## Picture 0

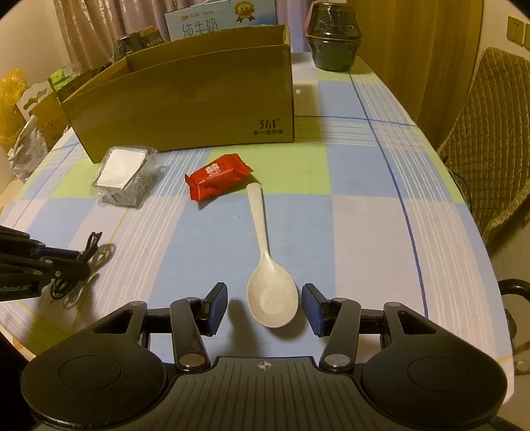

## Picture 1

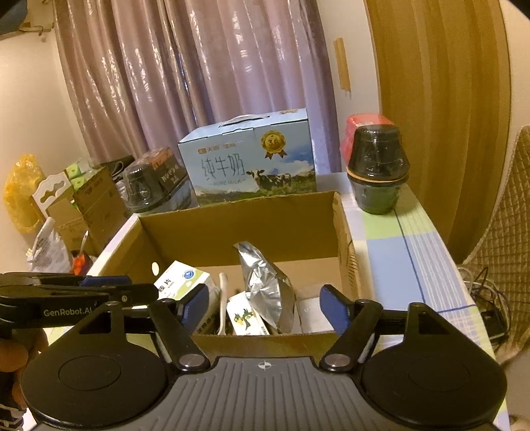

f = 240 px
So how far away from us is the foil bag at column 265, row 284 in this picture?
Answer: 307 mm
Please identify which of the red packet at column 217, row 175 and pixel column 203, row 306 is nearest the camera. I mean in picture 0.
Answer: Pixel column 203, row 306
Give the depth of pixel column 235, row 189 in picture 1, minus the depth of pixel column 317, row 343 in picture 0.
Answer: 379 mm
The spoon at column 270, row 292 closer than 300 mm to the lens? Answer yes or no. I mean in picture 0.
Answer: Yes
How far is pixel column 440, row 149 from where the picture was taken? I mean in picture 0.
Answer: 708 mm
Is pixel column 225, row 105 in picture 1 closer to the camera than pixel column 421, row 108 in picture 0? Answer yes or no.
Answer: No
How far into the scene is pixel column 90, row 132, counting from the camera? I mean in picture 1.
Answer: 1492 mm
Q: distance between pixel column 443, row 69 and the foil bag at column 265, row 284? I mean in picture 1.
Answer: 684 mm
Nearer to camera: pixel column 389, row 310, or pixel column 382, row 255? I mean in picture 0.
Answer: Pixel column 389, row 310
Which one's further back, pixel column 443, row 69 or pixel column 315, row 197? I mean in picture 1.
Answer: Pixel column 443, row 69
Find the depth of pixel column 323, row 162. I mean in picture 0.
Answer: 271 mm
